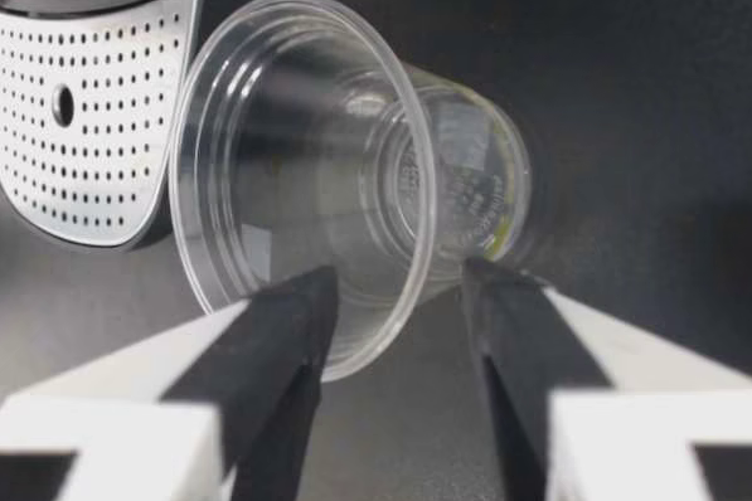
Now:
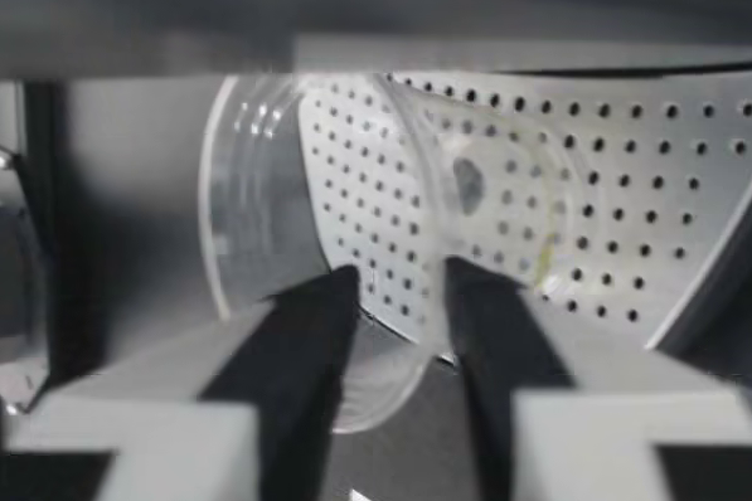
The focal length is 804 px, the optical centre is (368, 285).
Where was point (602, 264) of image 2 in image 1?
[131, 141]
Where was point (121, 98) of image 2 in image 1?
out of view
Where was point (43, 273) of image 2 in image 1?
out of view
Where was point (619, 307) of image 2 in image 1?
[141, 168]
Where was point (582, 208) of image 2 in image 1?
[118, 103]
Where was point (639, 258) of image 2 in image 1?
[146, 131]
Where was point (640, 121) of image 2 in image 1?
[135, 36]
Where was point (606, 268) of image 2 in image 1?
[133, 143]
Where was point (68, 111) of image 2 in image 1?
out of view
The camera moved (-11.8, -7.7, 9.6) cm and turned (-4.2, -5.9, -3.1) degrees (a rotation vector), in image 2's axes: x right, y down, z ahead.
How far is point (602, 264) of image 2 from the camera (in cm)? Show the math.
In image 1: (131, 141)
Lens distortion: small
Without the rotation = (131, 141) rotated by (4.2, 5.9, 3.1) degrees = (225, 73)
Shift in x = 225 − 602 = -377 px
Pixels from centre = 225 − 368 = -143 px
Depth = (focal length × move right − pixels from centre × move ahead) ÷ shift = (804 × (-11.8) − (-143) × 9.6) ÷ (-377) = (-9487.2 − (-1372.8)) ÷ (-377) = -8114.4 ÷ (-377) = 21.5 cm
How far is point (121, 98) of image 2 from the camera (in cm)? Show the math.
In image 1: out of view, so can't triangulate
Depth ≈ 48.5 cm
